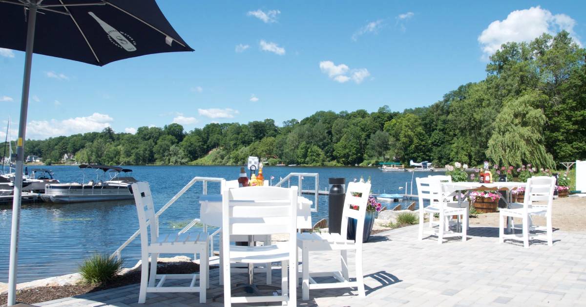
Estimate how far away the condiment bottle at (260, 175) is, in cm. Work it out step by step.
Edge pixels: (259, 162), (261, 185)
Actual size ≈ 22.9 cm
Size in pixels = √((261 − 259)² + (185 − 162)²) = 23 px
Focal length ≈ 420 px
Distance from the camera = focal length × actual size ÷ size in pixels = 420 × 22.9 ÷ 23 = 418.2 cm
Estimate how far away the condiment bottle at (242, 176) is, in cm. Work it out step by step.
Edge pixels: (243, 166), (243, 186)
Actual size ≈ 19.3 cm
Size in pixels = 186 − 166 = 20 px
Distance from the camera = focal length × actual size ÷ size in pixels = 420 × 19.3 ÷ 20 = 405.3 cm
